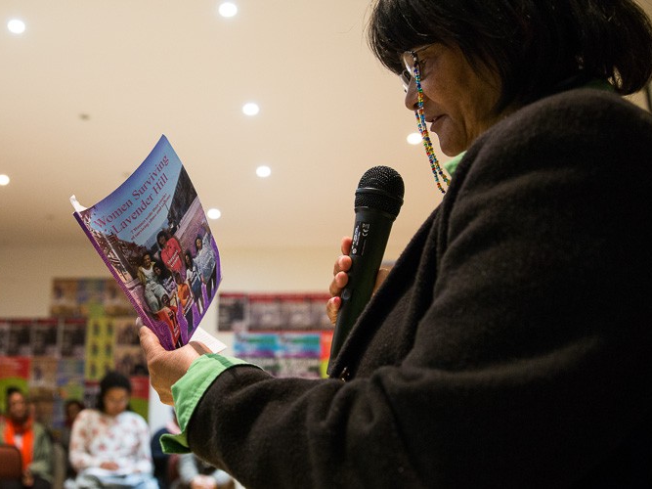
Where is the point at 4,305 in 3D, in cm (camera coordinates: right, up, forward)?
(-397, -75, 844)

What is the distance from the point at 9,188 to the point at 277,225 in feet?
8.83

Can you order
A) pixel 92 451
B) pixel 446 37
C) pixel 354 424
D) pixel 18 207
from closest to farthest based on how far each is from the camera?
pixel 354 424, pixel 446 37, pixel 92 451, pixel 18 207

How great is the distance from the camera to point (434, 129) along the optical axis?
1.02 metres

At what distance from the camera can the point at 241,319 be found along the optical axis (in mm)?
8156

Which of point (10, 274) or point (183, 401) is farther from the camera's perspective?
point (10, 274)

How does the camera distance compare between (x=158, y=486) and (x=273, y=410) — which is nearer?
(x=273, y=410)

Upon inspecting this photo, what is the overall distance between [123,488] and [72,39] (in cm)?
350

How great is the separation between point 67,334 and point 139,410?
1299mm

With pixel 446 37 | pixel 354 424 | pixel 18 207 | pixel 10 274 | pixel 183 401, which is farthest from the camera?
pixel 10 274

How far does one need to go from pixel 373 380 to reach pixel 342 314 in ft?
1.60

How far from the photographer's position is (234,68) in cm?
435

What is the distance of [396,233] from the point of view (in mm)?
8063

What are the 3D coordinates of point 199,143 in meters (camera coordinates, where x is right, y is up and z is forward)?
(-1.01, 0.81, 5.46)

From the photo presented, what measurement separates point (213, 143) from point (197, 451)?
4931 millimetres

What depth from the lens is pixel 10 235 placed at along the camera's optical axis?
817cm

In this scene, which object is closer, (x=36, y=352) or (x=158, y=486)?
(x=158, y=486)

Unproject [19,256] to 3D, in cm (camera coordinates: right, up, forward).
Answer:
(-385, -15, 858)

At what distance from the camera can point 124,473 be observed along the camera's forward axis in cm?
554

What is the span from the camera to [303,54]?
4.16 m

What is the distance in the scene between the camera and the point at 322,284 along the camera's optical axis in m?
8.29

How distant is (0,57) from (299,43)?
1.86 metres

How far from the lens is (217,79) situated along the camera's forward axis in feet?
14.6
